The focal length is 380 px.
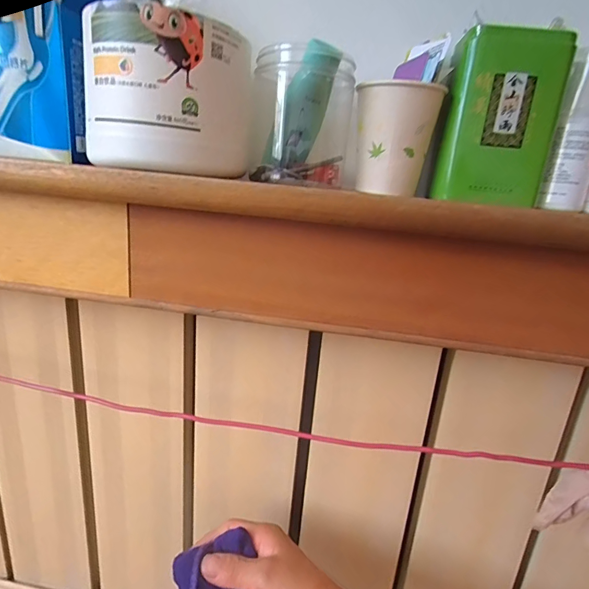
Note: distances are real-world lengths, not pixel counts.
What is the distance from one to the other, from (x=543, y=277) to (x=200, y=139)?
0.26 m

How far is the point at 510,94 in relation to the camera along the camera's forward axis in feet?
0.93

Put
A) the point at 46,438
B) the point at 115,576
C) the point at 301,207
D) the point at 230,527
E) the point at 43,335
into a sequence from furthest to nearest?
the point at 115,576 → the point at 46,438 → the point at 43,335 → the point at 230,527 → the point at 301,207

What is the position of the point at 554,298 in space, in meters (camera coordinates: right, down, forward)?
(0.179, 0.002, 0.263)

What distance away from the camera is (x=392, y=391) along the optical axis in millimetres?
359

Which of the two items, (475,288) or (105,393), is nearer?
(475,288)

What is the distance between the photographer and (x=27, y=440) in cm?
43.7

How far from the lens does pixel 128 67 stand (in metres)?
0.25

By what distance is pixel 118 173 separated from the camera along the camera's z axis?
0.26m

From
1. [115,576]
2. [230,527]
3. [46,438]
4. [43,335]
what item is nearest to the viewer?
[230,527]

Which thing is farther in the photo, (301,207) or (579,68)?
(579,68)

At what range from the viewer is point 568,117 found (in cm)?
29.9

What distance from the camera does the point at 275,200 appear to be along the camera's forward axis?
0.25 metres

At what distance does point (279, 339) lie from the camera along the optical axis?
0.36 m

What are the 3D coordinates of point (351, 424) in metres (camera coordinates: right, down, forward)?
(0.055, 0.125, 0.372)

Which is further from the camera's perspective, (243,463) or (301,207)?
(243,463)

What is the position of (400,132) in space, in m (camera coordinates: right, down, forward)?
(0.083, -0.127, 0.298)

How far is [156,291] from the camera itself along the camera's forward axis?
1.000ft

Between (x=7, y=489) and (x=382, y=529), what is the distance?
0.44 m

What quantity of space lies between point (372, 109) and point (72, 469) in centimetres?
48.6

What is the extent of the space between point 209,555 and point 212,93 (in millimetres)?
370

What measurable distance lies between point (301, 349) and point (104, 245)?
18.9 cm

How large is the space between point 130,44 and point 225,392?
29.7 centimetres
